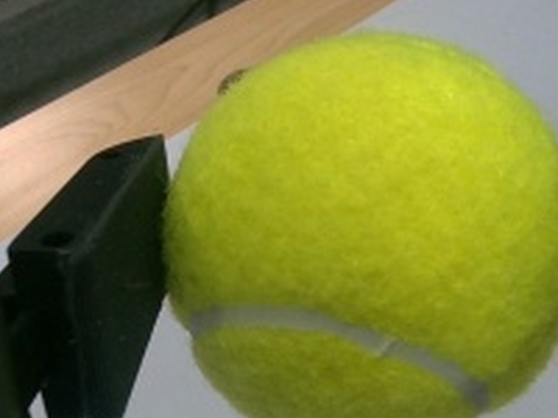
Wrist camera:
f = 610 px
the tennis ball near x=372, y=232 range from camera = 6cm
camera range to the point at x=210, y=90 = 43cm
the point at x=325, y=232 depth (from camera) = 7cm
the point at x=171, y=20 camera range = 162cm
the point at x=59, y=277 z-depth = 7cm
